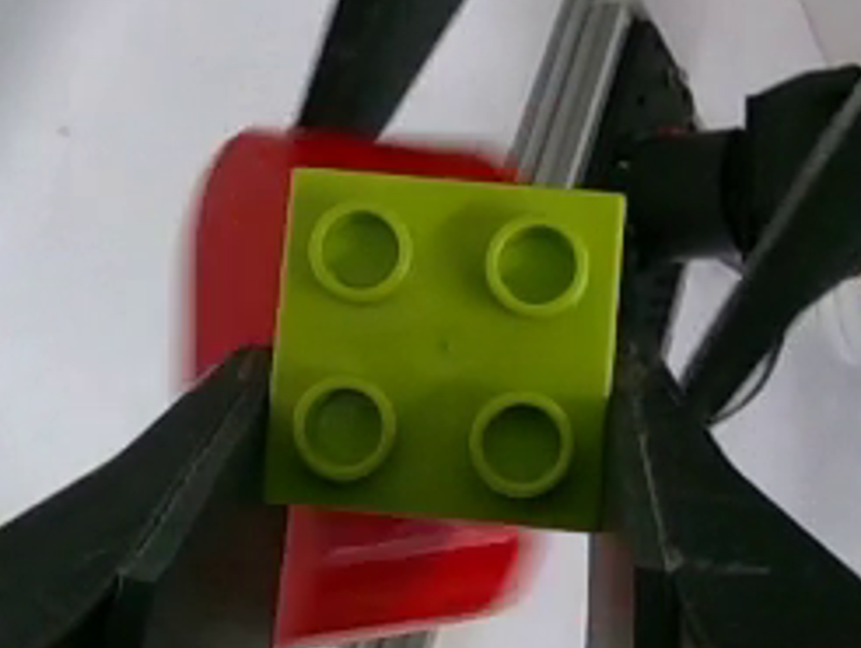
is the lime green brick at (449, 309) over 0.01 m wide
Yes
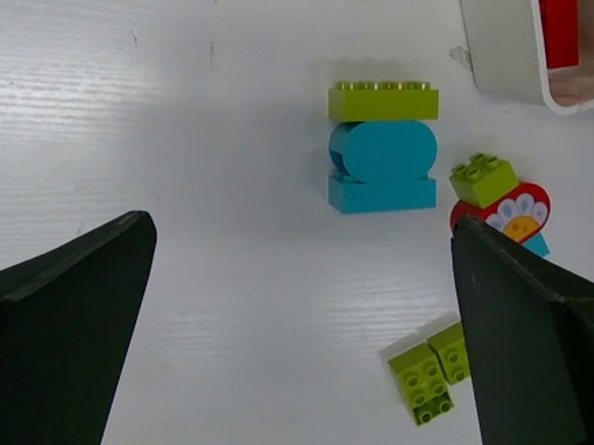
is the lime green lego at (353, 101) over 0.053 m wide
No
